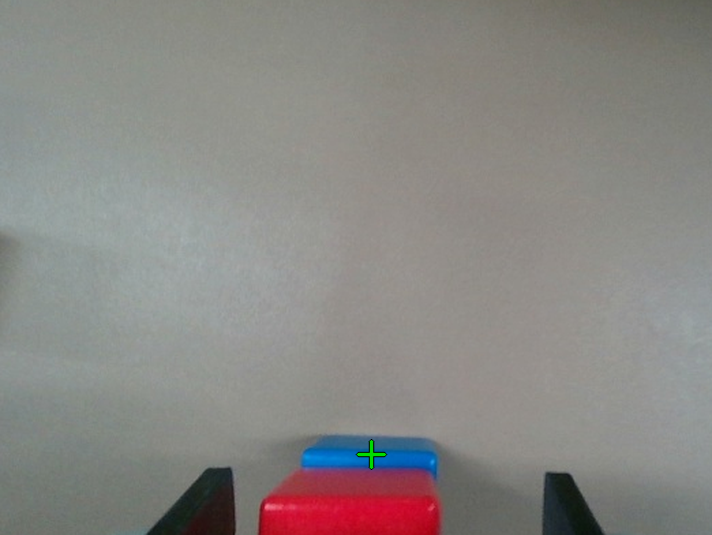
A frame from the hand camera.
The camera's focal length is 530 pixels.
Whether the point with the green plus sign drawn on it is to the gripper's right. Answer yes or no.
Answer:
no
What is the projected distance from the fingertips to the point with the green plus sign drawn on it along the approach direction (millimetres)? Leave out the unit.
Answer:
31
